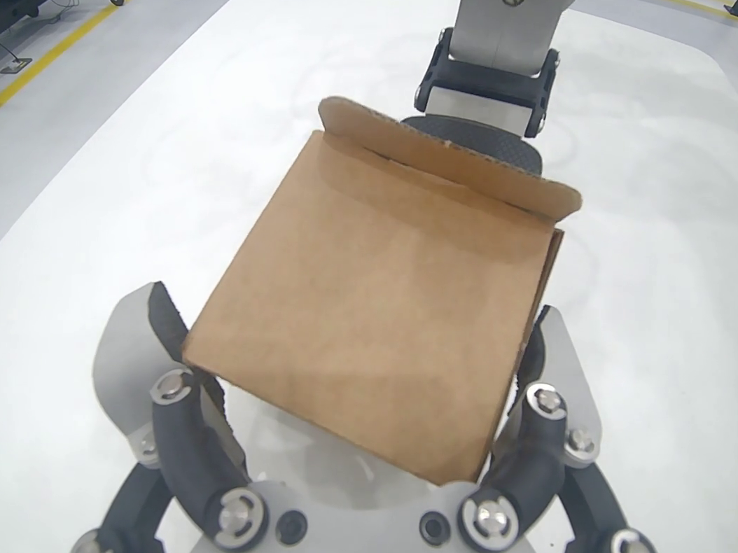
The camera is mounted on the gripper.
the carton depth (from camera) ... 10cm.
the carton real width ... 9cm.
